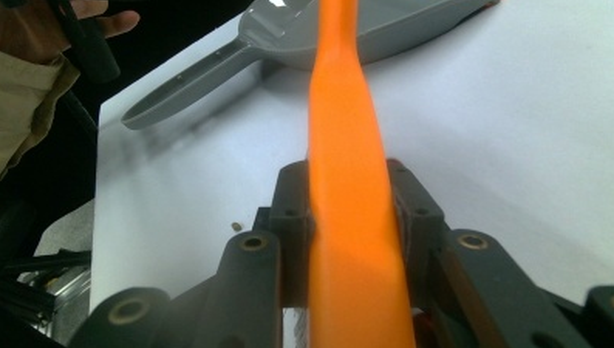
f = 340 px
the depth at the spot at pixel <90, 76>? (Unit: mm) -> 261 millimetres from the camera.
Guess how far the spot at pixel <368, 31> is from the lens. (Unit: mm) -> About 198 millimetres from the camera.
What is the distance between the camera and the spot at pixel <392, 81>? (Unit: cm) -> Around 20.4 centimetres.
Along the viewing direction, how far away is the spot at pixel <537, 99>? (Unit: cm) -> Maybe 15.3 centimetres.
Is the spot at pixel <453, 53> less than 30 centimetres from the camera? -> yes
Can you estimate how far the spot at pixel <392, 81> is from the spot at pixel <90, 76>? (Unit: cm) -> Roughly 22.9 centimetres.
